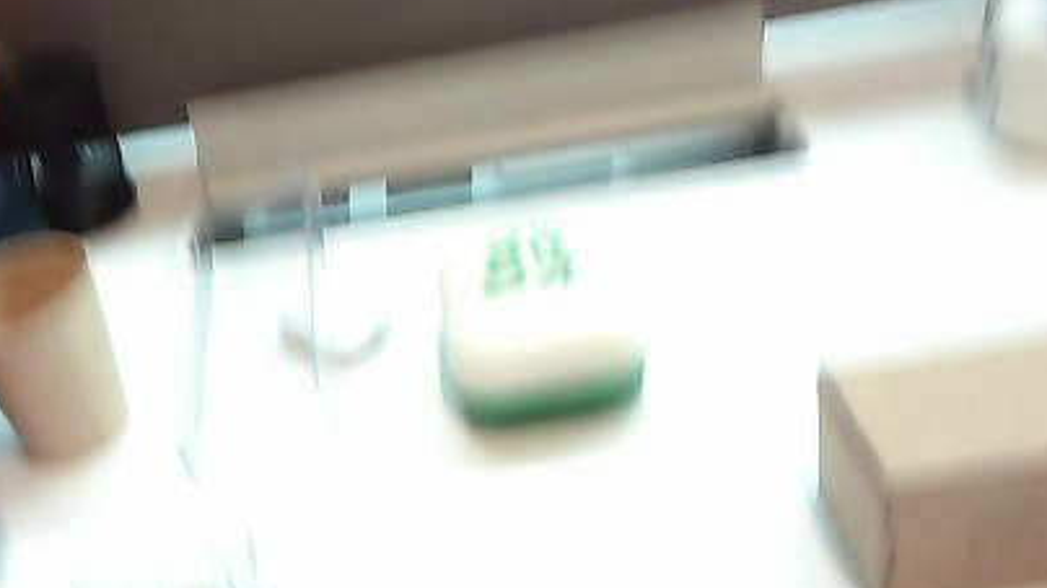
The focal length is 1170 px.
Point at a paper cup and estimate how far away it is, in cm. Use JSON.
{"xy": [16, 304], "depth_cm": 56.6}
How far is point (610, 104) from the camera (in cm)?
75.6
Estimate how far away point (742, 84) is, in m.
0.75
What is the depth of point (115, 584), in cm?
45.1
